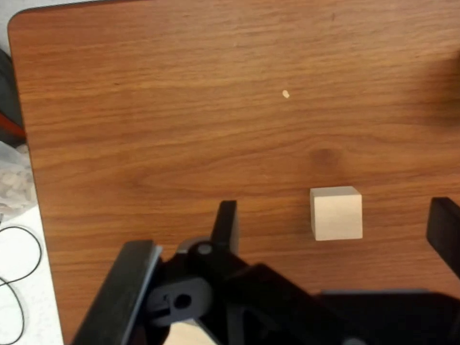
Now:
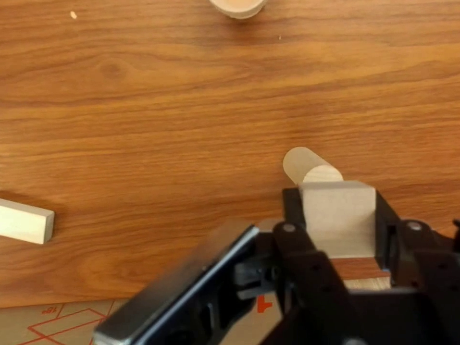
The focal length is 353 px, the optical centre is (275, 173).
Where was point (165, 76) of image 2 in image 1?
[385, 161]
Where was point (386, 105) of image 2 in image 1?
out of view
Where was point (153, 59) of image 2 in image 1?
[373, 142]
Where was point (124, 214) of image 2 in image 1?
hidden
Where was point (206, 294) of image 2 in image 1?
on the gripper
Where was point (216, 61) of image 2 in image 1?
[450, 143]
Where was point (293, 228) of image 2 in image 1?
on the gripper
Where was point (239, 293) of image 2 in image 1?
on the gripper
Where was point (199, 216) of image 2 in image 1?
hidden
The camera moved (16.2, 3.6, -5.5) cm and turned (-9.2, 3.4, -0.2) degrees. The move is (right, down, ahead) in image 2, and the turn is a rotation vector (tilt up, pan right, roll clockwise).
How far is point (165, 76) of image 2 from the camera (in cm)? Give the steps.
Same point in image 1: (385, 161)
Lens distortion: small
With the camera's turn undone = (385, 161) rotated by (9.2, -3.4, 0.2) degrees = (364, 104)
Shift in x = 364 - 165 = 199 px
Pixels from centre = 364 - 275 = 89 px
Depth = (focal length · move right - pixels from centre · move ahead) / shift = (353 · 16.2 - 89 · (-5.5)) / 199 = (5718.6 - (-489.5)) / 199 = 6208.1 / 199 = 31.2 cm
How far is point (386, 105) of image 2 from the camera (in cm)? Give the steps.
Same point in image 1: out of view, so can't triangulate
Estimated depth ≈ 32.4 cm
